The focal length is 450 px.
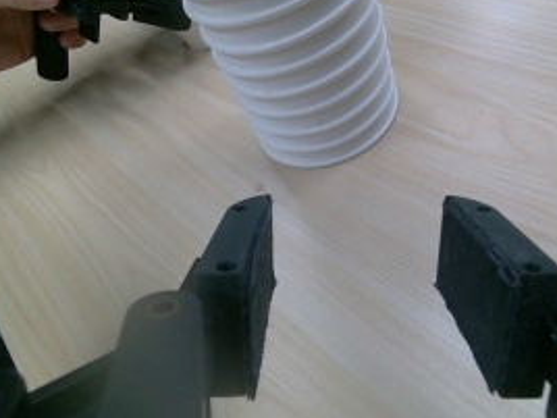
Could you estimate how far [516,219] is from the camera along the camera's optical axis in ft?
0.61

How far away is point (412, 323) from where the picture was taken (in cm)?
17.8

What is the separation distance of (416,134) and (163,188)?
0.15m

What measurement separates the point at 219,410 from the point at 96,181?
187 millimetres

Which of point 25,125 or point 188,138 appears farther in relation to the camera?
point 25,125

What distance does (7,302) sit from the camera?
0.898 ft

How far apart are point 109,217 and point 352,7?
0.620ft

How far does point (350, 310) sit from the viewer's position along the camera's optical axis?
0.627ft

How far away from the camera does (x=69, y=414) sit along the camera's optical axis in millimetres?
63

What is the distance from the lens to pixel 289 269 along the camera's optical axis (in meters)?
0.21

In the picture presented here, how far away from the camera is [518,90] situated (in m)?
0.23

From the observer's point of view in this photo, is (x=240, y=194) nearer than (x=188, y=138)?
Yes

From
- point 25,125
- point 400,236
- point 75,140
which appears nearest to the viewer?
point 400,236

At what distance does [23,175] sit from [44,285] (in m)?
0.12

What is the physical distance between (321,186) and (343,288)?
0.201 ft

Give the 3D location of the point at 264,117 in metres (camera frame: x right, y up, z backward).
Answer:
(-0.006, 0.046, -0.228)

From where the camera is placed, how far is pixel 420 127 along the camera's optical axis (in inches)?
9.29

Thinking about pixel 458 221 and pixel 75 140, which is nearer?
pixel 458 221

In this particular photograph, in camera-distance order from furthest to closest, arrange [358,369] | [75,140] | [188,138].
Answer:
[75,140] > [188,138] > [358,369]

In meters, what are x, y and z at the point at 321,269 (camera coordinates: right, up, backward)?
(0.020, -0.028, -0.209)

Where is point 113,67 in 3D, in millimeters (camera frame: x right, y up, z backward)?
(-142, 123, -403)

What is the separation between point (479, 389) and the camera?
15.6cm
